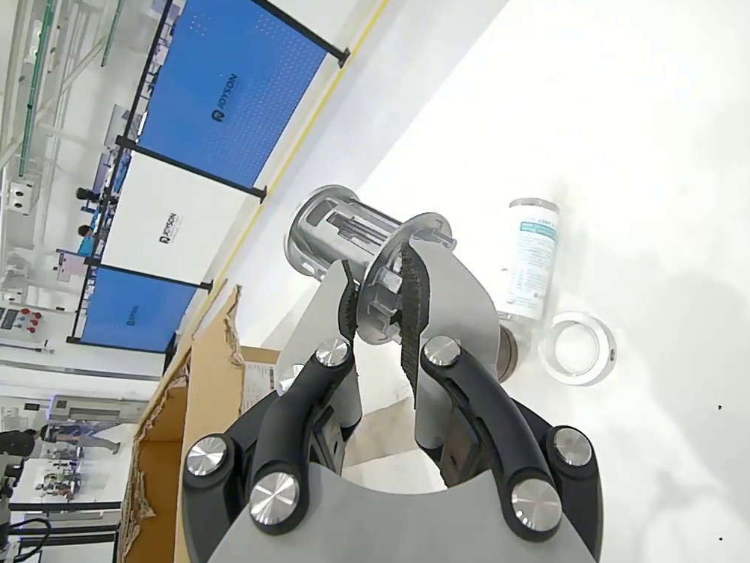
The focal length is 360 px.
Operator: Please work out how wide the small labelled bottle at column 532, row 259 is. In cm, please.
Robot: About 3.3 cm.
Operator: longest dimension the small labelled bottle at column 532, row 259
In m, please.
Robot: close to 0.091 m
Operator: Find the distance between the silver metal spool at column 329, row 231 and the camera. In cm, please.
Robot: That's 15.9 cm.
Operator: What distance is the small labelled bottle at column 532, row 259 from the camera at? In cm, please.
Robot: That's 26.0 cm.
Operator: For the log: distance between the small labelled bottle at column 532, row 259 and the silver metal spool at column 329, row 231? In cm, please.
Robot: Somewhere around 15.9 cm.
